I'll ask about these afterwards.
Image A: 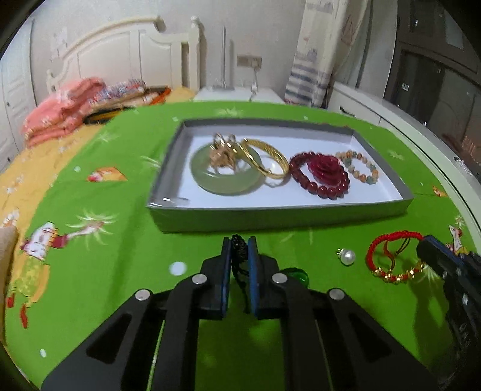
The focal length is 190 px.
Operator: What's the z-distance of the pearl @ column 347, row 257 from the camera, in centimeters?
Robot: 13.1 cm
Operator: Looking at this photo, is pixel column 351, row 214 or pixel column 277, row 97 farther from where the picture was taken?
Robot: pixel column 277, row 97
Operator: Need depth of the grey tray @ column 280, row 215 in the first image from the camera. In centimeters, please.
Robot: 14.1 cm
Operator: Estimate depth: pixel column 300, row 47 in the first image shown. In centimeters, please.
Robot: 78.6 cm
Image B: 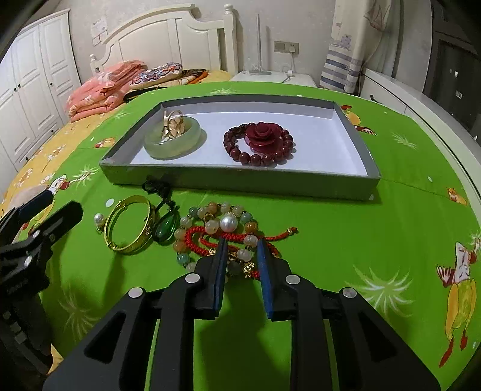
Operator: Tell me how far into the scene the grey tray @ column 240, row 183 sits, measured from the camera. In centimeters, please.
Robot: 15.7 cm
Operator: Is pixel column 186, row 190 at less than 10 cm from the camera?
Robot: no
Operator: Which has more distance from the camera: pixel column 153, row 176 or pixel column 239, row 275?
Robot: pixel column 153, row 176
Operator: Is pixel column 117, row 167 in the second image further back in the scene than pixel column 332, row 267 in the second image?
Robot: yes
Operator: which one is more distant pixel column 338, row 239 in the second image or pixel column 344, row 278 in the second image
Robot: pixel column 338, row 239 in the second image
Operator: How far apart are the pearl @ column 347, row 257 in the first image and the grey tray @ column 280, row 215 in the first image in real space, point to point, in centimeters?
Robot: 7.1 cm
